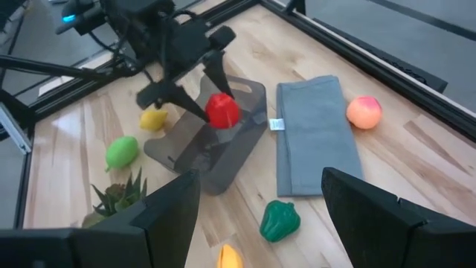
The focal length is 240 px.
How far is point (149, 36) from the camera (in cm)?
33.2
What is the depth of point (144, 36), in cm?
33.5
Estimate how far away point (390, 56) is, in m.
0.85
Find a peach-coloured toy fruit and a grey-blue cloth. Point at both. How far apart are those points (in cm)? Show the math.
Peach-coloured toy fruit: pixel (364, 108), depth ≈ 37.2 cm
Grey-blue cloth: pixel (316, 142), depth ≈ 39.2 cm
Gap in the image plane ≈ 8.7 cm
Depth gap = 39.2 − 37.2 = 2.0 cm
Distance = √(gap in the image plane² + depth gap²) = √(8.7² + 2.0²) = 8.9 cm
